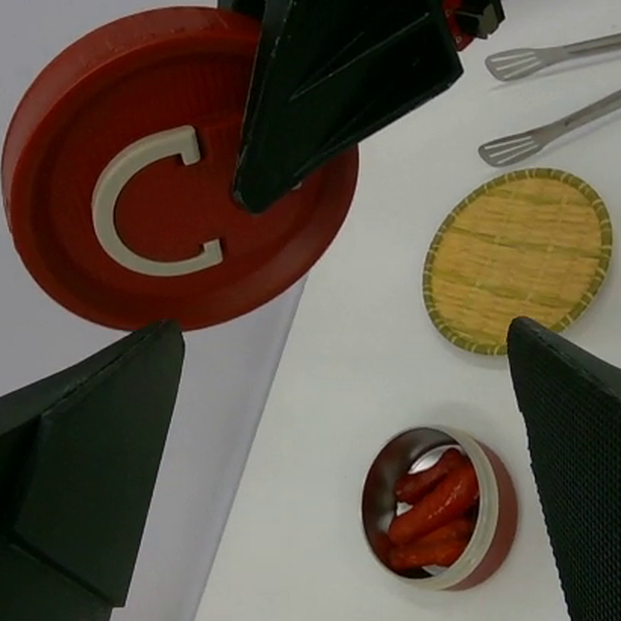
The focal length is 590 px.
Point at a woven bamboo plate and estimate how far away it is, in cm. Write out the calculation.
Position in the image: (521, 249)
Opposite edges: (426, 305), (607, 214)
Size in the image = √((607 - 426)² + (305 - 214)²) = 203 px
Physical size ≈ 17.5 cm
Distance from the camera = focal length · physical size / size in the image = 590 · 17.5 / 203 = 50.9 cm
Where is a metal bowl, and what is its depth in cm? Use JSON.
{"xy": [417, 447], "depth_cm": 47.9}
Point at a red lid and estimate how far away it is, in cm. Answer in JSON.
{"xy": [127, 226], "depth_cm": 18.5}
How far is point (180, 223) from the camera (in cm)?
19.2
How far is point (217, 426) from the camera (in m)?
0.659
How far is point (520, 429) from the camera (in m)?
0.459
